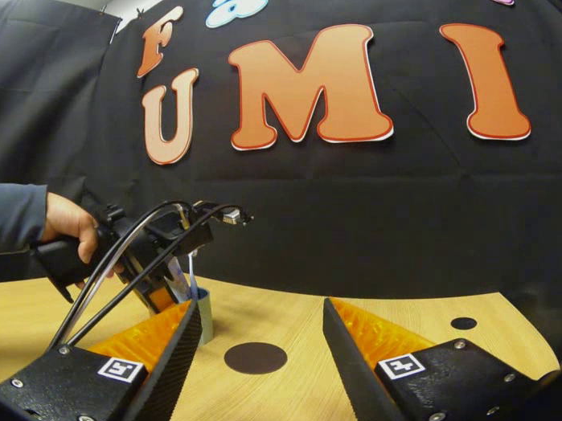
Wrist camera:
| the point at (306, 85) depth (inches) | 18.5 |
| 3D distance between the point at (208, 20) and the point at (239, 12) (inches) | 4.7 |
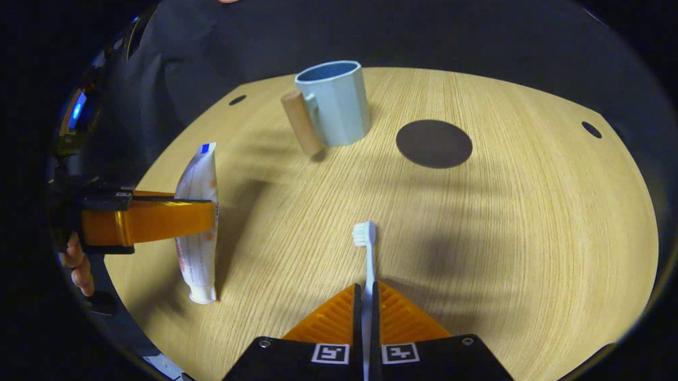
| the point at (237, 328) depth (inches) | 5.7 |
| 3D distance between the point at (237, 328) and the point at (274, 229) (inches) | 4.8 |
